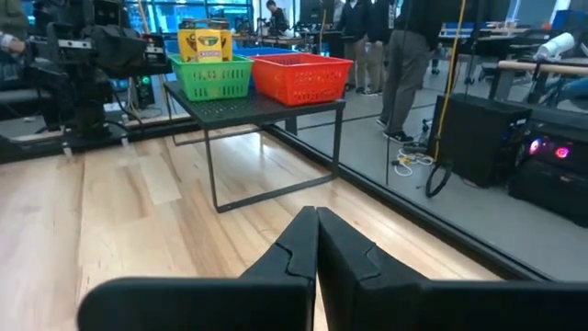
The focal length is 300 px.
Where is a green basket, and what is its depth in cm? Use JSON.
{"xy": [213, 81], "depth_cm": 43.9}
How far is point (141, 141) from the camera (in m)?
0.685
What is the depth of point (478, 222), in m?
1.813
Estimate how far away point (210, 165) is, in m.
0.391
